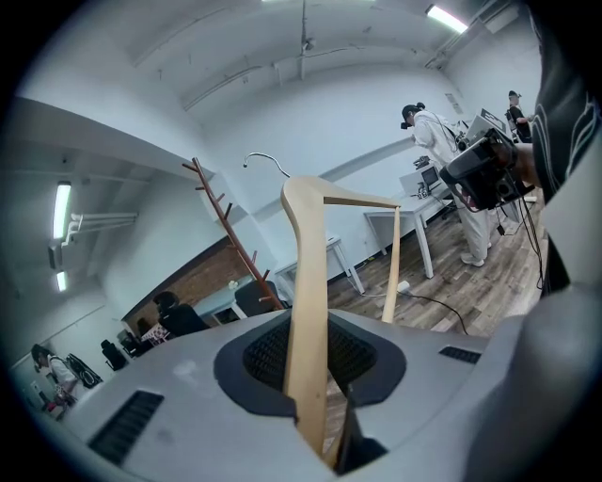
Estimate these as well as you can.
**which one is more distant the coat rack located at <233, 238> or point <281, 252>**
Point <281, 252> is further away.

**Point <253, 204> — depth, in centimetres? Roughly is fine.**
Maybe 175 cm.

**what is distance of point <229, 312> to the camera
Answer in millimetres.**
Maybe 1361 mm.

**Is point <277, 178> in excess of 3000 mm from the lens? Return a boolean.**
False

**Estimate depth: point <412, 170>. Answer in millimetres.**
The camera is 1754 mm from point <412, 170>.

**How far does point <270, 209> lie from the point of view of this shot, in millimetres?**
Point <270, 209> sits about 1811 mm away.

